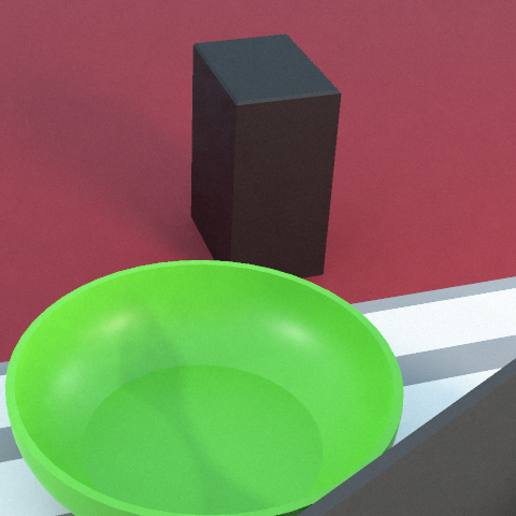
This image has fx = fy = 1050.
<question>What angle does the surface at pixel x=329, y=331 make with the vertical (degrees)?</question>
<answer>about 19°</answer>
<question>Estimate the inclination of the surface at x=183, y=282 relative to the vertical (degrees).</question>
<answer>about 8°</answer>
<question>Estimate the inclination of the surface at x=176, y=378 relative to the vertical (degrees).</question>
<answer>about 90°</answer>
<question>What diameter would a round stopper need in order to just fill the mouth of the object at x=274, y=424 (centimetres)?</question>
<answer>about 12.6cm</answer>
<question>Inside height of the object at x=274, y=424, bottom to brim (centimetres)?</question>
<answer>about 3.3cm</answer>
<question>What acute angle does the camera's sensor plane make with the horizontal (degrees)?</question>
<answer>about 56°</answer>
